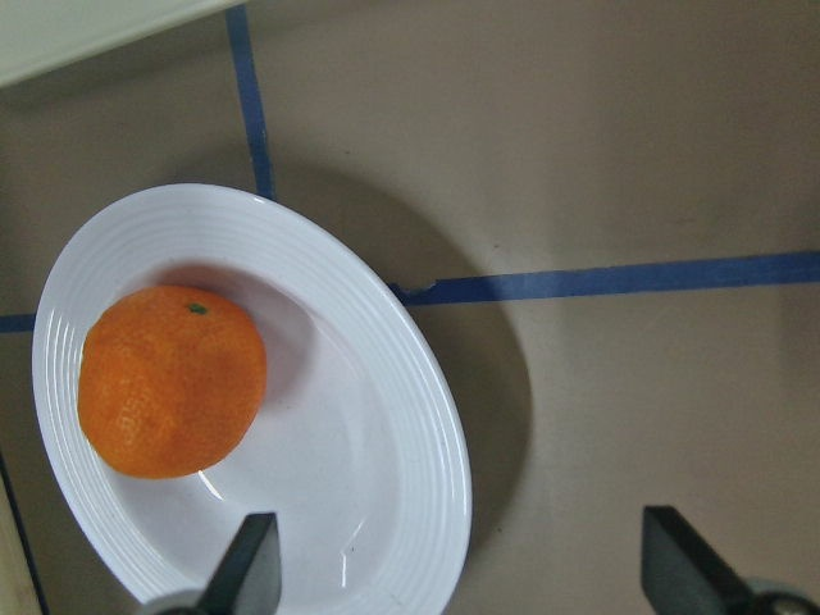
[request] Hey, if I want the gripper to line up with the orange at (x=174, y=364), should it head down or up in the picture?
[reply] Up
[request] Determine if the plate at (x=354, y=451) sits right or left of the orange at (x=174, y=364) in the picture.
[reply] Right
